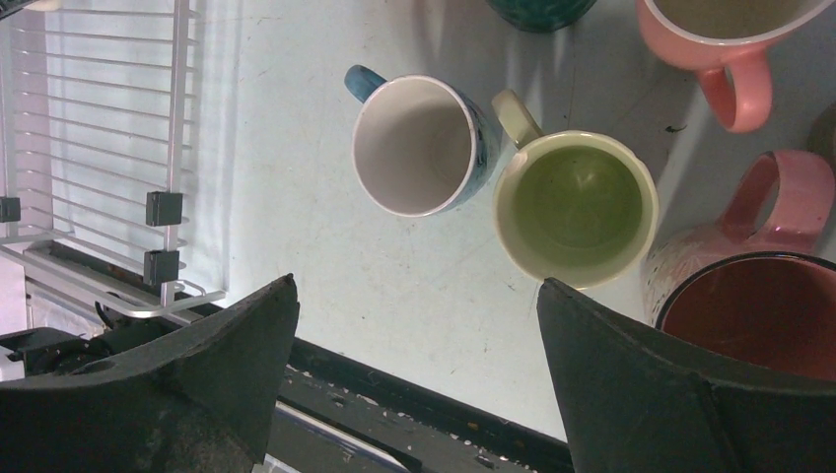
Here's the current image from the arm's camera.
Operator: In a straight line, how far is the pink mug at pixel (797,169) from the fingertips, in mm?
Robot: 169 mm.
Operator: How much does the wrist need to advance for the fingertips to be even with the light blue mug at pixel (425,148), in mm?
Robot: 180 mm.
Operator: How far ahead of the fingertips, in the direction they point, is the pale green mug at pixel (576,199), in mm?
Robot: 135 mm.
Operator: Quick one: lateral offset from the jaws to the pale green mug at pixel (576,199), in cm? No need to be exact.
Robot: 11 cm to the right.
